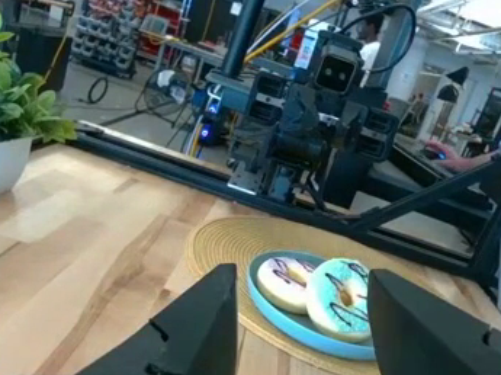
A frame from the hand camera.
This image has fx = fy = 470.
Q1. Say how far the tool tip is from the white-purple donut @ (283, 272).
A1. The distance from the fingertips to the white-purple donut @ (283, 272) is 13.4 in.

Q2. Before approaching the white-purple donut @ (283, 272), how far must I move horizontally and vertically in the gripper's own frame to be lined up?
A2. The in-plane displacement from the gripper axis to the white-purple donut @ (283, 272) amounts to 0.2 in right and 6.2 in down.

